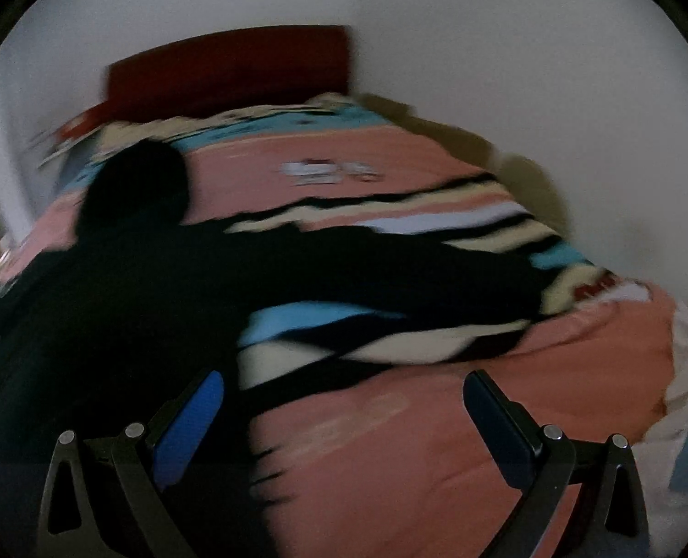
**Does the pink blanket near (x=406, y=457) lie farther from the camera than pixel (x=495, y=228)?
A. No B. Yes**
A

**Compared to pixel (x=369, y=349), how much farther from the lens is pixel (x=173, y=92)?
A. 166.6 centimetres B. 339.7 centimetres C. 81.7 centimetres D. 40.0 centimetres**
C

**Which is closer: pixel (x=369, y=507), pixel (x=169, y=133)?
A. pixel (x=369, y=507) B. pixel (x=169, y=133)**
A

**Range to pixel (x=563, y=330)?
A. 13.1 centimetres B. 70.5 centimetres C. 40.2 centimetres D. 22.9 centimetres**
D

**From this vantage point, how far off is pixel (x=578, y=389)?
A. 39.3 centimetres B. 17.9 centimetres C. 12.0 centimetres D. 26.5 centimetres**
B

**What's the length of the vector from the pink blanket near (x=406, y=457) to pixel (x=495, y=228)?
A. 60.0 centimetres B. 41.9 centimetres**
B

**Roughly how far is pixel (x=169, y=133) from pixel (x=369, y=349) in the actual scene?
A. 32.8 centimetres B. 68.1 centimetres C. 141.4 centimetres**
C

